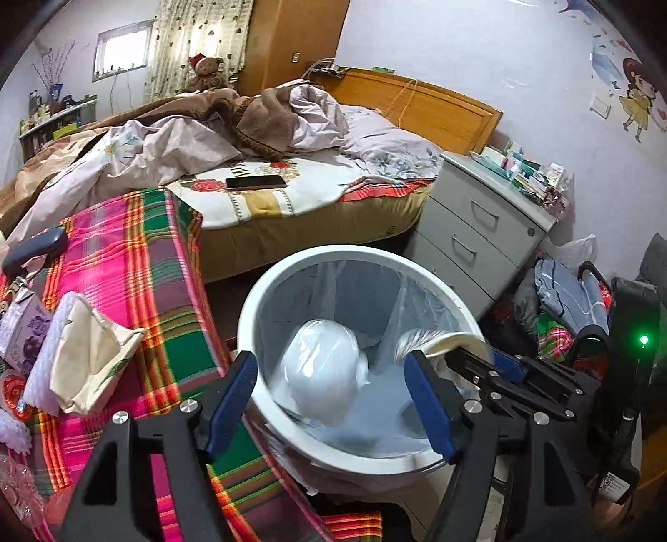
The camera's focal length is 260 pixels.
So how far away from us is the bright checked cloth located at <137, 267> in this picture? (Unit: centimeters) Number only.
21.4
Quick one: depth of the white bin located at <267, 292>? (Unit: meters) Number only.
0.226
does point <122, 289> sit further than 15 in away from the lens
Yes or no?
no
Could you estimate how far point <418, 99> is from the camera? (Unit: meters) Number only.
0.954
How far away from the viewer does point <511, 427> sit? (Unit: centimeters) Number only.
6.4
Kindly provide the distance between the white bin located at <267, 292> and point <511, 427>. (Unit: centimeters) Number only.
20.7
